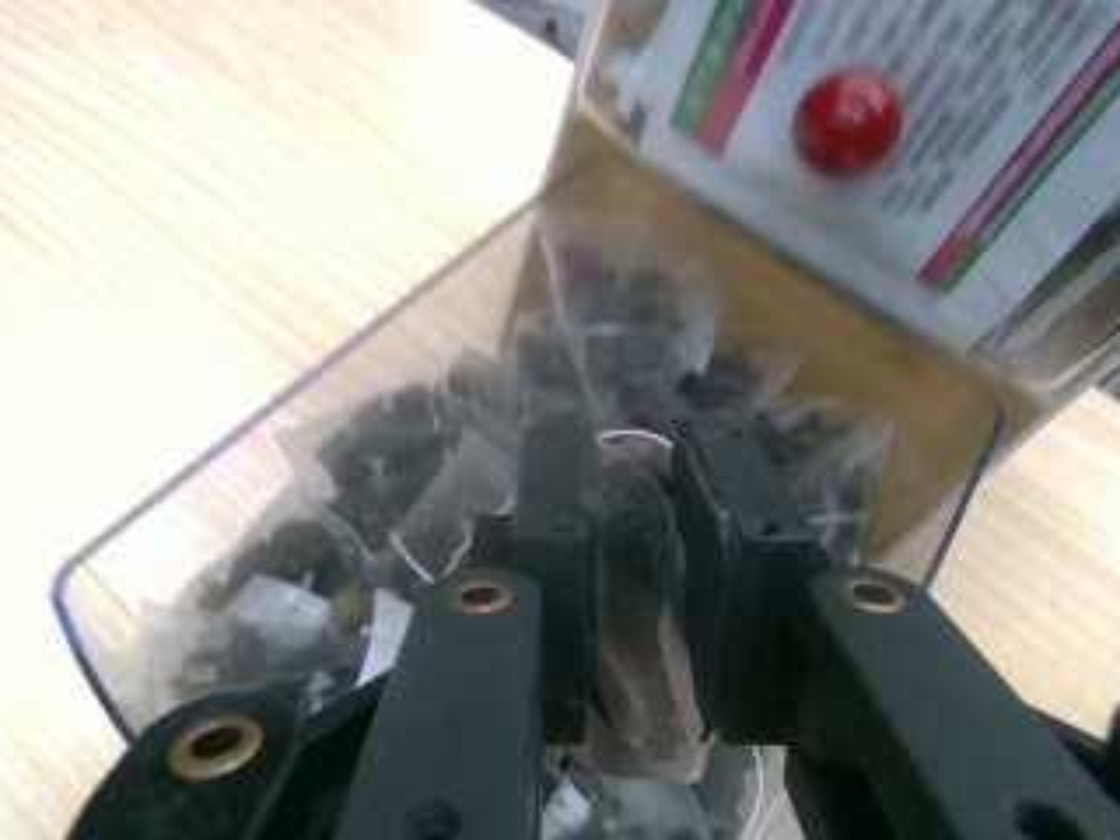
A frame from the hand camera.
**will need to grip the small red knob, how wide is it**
Roughly 16 millimeters.

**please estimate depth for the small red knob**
Roughly 122 millimeters.

